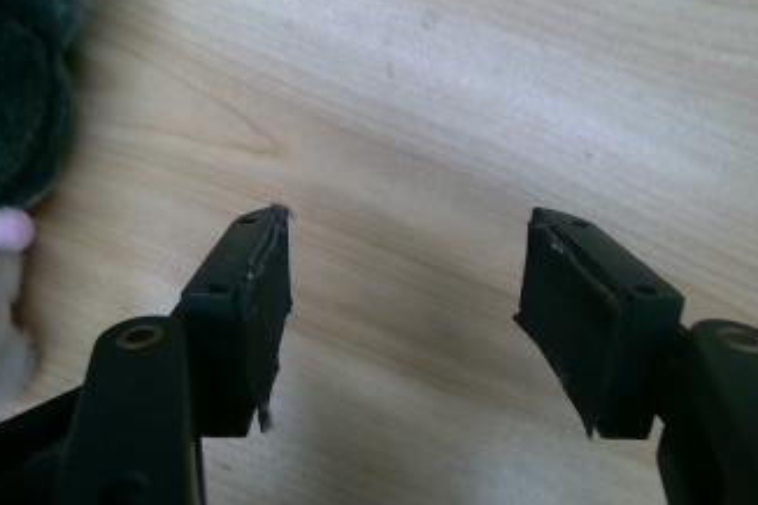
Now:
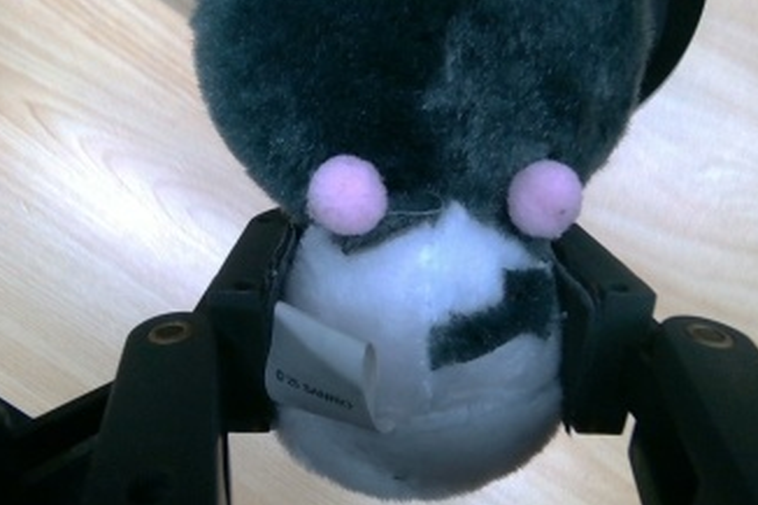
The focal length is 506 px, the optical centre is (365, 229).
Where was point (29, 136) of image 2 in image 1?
out of view
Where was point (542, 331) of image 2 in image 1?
moved
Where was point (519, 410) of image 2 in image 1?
moved
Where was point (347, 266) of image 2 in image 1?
out of view
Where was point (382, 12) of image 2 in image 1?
out of view
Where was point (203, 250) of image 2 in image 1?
out of view
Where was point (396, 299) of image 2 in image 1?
out of view
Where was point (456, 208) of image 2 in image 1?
out of view
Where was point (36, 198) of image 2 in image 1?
out of view
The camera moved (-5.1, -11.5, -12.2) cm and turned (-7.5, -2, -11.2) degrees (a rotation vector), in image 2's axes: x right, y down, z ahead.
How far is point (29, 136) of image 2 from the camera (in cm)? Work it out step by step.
Match in image 1: out of view, so can't triangulate
Estimated depth ≈ 25.5 cm
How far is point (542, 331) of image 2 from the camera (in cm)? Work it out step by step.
Match in image 1: it moved, so can't triangulate
Estimated depth ≈ 8.0 cm
